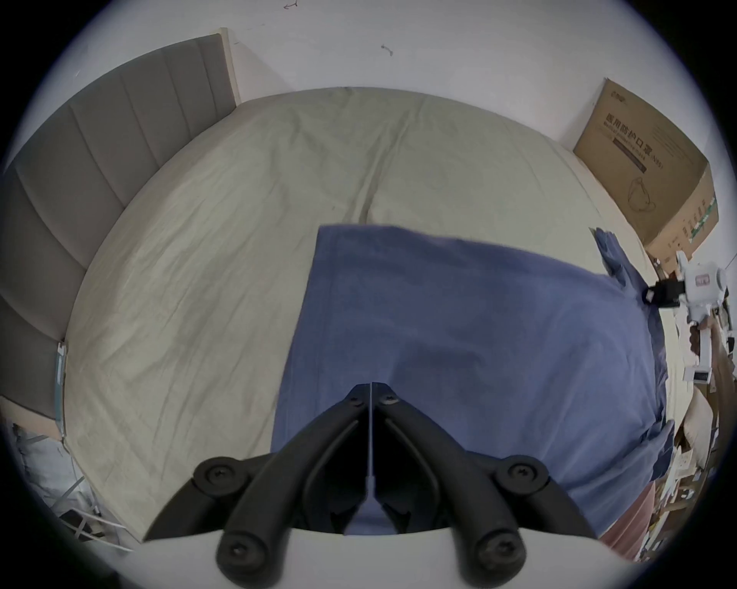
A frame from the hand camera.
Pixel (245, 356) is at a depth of 5.6 inches.
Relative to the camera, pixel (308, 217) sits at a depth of 8.1 inches.
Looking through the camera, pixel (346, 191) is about 8.9 inches away.
